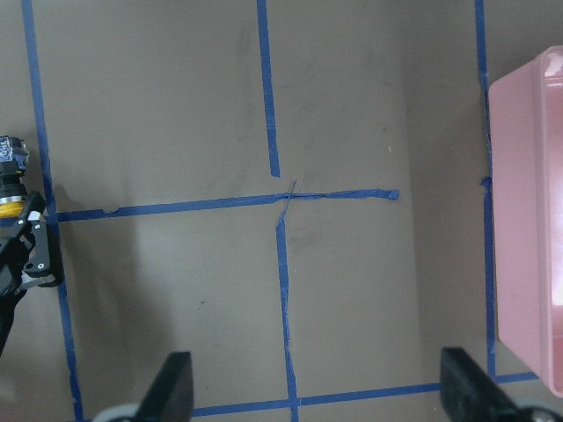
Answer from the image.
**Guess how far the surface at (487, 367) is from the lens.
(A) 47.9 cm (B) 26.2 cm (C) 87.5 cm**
(A) 47.9 cm

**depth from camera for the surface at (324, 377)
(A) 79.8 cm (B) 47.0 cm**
(B) 47.0 cm

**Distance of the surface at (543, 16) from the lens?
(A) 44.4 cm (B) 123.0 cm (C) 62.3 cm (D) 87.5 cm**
(A) 44.4 cm

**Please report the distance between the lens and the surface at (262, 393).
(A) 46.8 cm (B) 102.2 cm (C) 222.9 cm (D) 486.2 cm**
(A) 46.8 cm

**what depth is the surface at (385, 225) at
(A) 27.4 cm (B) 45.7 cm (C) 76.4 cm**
(B) 45.7 cm

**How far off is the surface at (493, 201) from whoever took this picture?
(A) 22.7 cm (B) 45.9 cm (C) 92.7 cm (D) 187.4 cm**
(B) 45.9 cm

